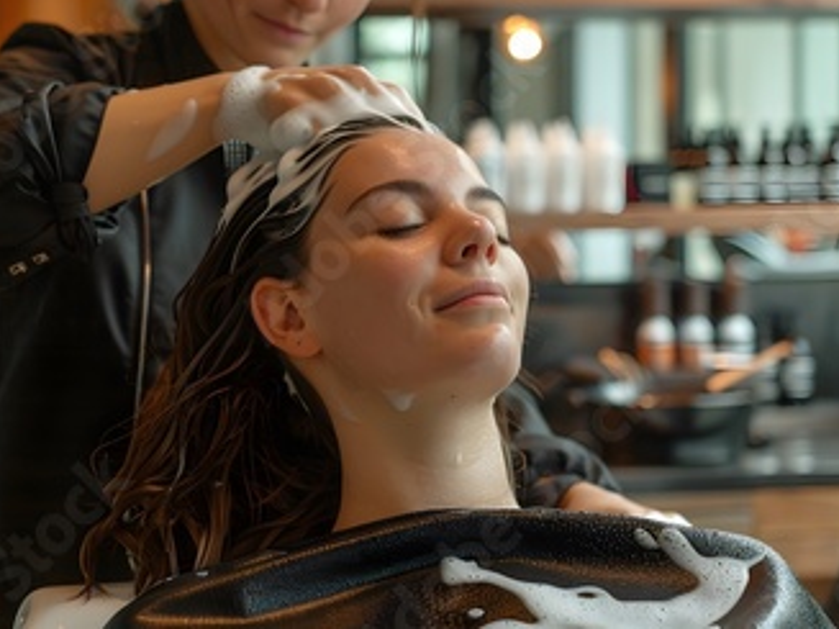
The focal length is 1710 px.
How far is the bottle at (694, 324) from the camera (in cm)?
404.3
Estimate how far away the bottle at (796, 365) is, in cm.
409.0
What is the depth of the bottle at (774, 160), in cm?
395.1
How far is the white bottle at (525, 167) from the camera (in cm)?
383.0
